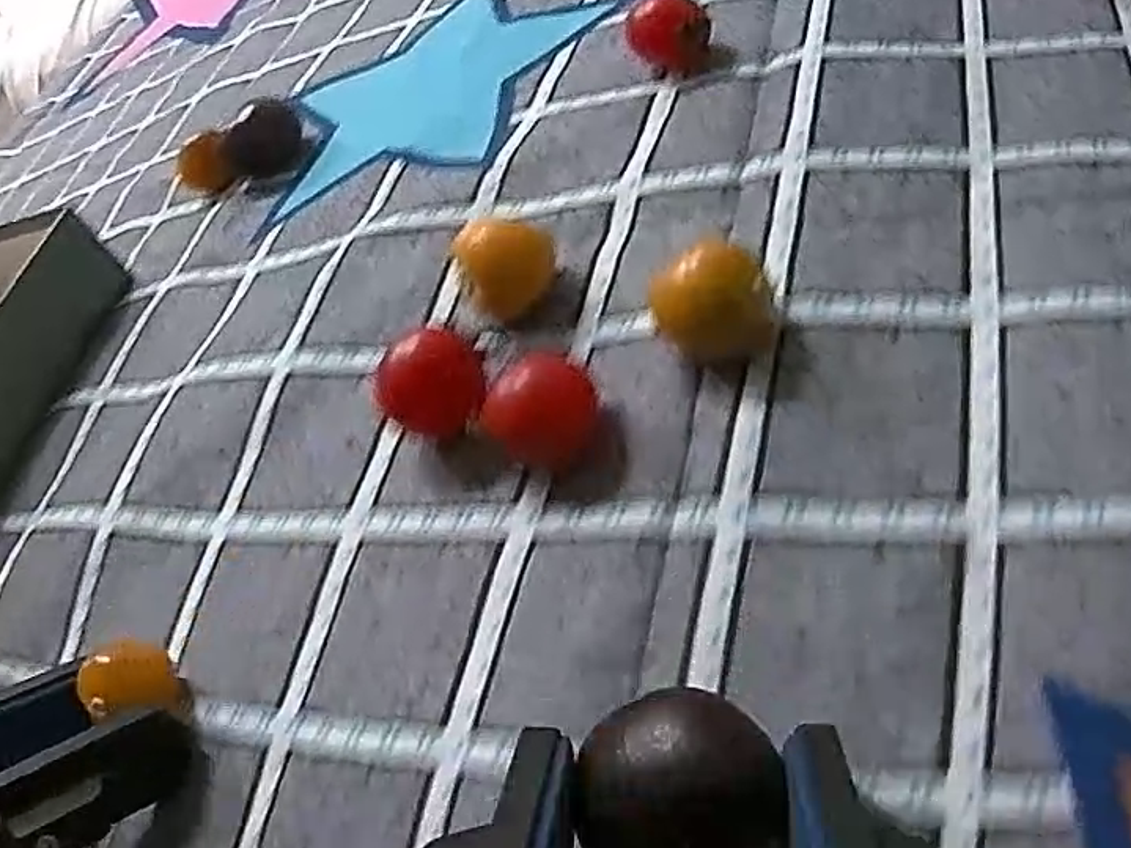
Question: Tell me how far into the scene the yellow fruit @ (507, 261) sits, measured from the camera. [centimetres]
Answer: 18.8 cm

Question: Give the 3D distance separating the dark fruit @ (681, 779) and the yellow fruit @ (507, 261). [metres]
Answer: 0.118 m

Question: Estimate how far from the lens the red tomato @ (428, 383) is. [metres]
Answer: 0.174 m

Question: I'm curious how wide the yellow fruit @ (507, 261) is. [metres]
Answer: 0.019 m

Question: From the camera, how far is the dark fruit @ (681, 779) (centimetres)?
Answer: 11.0 cm

